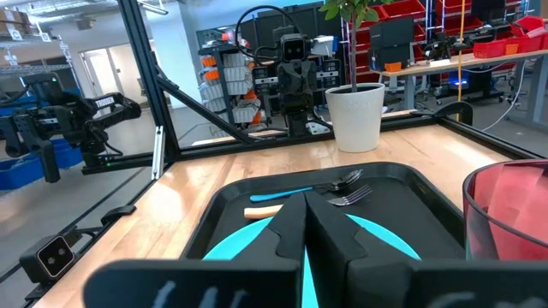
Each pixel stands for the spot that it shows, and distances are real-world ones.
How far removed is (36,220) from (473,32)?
4982 mm

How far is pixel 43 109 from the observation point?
2.257 feet

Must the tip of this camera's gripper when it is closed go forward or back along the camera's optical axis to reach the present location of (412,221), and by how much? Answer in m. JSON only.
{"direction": "forward", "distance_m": 0.250}

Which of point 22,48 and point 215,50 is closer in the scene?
point 215,50

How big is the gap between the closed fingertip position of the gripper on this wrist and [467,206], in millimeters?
85

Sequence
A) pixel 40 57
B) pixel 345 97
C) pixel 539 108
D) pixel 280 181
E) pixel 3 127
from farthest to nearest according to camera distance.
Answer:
pixel 40 57 > pixel 539 108 > pixel 3 127 > pixel 345 97 > pixel 280 181

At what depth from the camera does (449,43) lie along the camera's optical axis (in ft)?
7.816

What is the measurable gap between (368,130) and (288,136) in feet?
0.742

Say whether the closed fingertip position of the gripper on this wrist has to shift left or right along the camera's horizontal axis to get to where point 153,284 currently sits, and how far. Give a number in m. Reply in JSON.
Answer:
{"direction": "left", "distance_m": 0.026}

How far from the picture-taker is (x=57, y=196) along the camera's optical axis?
3.126 m

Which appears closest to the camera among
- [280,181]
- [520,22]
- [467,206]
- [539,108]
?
[467,206]

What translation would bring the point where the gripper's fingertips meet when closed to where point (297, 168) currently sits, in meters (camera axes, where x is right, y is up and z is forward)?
(0.036, -0.011, 0.473)

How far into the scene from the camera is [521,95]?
293.0cm

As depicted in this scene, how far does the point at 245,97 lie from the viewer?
300.6 cm

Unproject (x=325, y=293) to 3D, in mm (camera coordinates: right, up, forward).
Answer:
(14, -38, 75)

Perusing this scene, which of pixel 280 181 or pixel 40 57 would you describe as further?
pixel 40 57

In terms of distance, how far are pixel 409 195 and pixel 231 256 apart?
27.5 centimetres

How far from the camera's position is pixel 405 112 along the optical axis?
787 mm

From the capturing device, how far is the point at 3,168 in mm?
3081

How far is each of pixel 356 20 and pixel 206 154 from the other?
0.491 meters

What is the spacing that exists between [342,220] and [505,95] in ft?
14.040

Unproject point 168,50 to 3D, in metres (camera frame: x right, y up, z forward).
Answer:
(-1.909, 1.874, 4.893)

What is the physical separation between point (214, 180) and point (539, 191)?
0.530 meters

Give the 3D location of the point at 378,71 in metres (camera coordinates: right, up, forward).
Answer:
(0.984, 0.795, 2.612)

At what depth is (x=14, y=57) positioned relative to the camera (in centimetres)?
302.2

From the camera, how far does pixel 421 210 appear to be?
0.375 metres

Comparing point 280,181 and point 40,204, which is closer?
point 280,181
